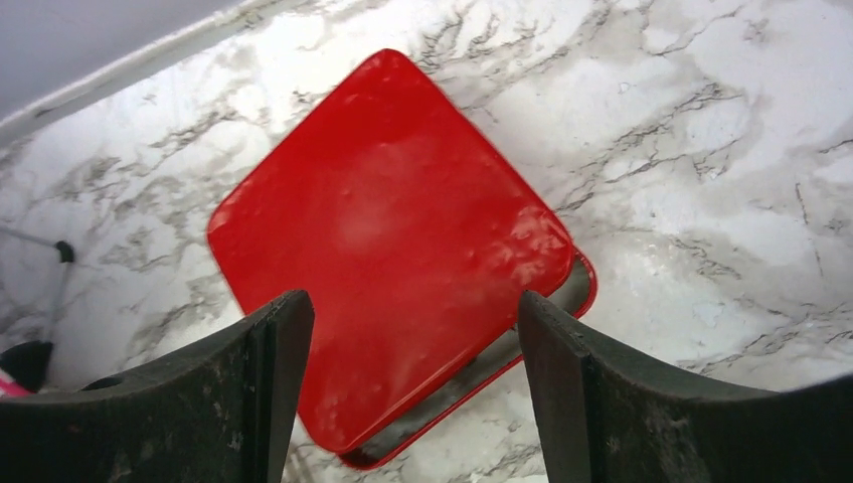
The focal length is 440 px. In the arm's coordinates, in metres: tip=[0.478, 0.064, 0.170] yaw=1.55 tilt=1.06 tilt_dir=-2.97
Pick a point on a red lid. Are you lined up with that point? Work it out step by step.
Red lid: at (383, 216)
Where the gripper would land if lowered vertically: (471, 303)
Offset right in the image ≈ -0.051 m
Offset up in the image ≈ 0.051 m
Image right, in the arm's axes = (cos(yaw), sin(yaw)) = (cos(1.55), sin(1.55)) = (0.021, 1.000)
Image up, in the arm's axes = (-sin(yaw), cos(yaw)) = (-1.000, 0.021)
Move = offset right × image right + offset up × image up = -0.051 × (0.021, 1.000) + 0.051 × (-1.000, 0.021) = (-0.052, -0.050) m
New position = tip + move = (0.478, 0.064) + (-0.052, -0.050) = (0.426, 0.014) m
Length of the move = √((-0.052)² + (-0.050)²) = 0.072 m
Lined up (within 0.02 m)? 0.072 ≥ 0.02, so no
